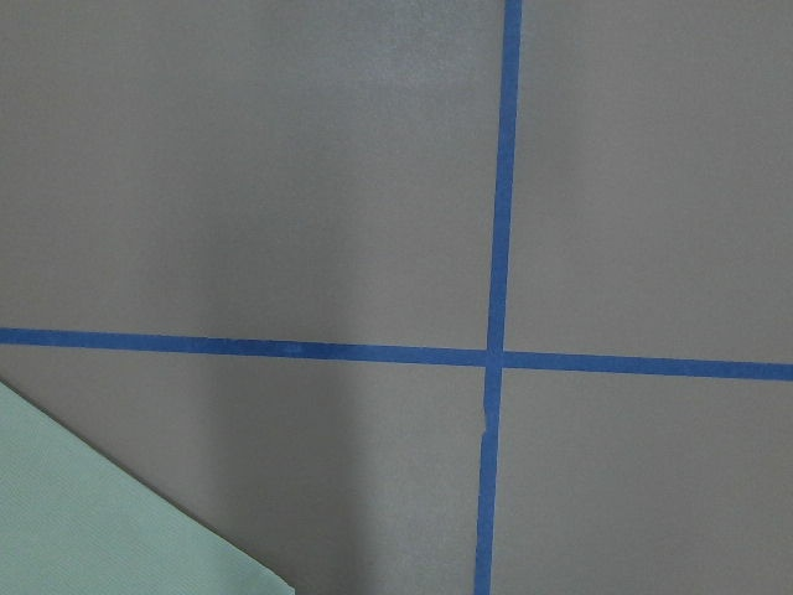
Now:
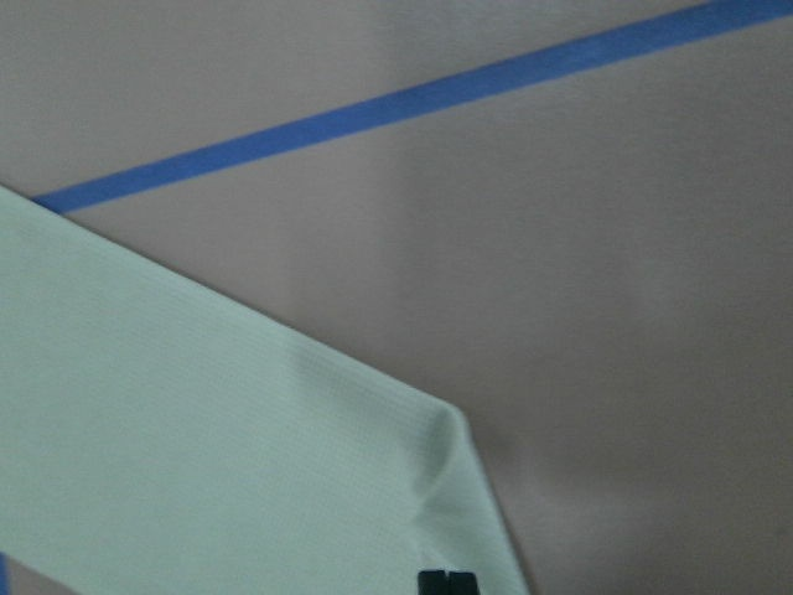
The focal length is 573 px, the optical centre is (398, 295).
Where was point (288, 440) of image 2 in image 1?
[84, 517]
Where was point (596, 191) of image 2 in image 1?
[284, 419]
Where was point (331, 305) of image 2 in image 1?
[128, 444]
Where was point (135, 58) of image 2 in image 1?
[27, 260]
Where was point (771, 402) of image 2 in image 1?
[341, 538]
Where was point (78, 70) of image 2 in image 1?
out of view
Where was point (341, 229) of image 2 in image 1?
[143, 403]
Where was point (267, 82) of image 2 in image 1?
[114, 305]
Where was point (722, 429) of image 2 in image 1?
[317, 547]
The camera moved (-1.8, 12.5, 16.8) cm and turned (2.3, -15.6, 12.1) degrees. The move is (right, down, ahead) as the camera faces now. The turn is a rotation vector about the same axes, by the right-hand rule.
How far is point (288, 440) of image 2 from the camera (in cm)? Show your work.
Same point in image 1: (84, 517)
Lens distortion: small
With the camera's turn undone = (84, 517) rotated by (-2.3, 15.6, -12.1) degrees = (310, 563)
Disparity in y = 563 - 440 = 123 px
Pixels from centre = 563 - 295 = 268 px
Depth = (focal length · move down - pixels from centre · move ahead) / disparity = (573 · 12.5 - 268 · 16.8) / 123 = (7162.5 - 4502.4) / 123 = 2660.1 / 123 = 21.6 cm
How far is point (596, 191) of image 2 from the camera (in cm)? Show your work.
Same point in image 1: (284, 419)
Lens distortion: small
With the camera's turn undone = (284, 419) rotated by (-2.3, 15.6, -12.1) degrees = (471, 447)
Disparity in y = 447 - 191 = 256 px
Pixels from centre = 447 - 295 = 152 px
Depth = (focal length · move down - pixels from centre · move ahead) / disparity = (573 · 12.5 - 152 · 16.8) / 256 = (7162.5 - 2553.6) / 256 = 4608.9 / 256 = 18.0 cm
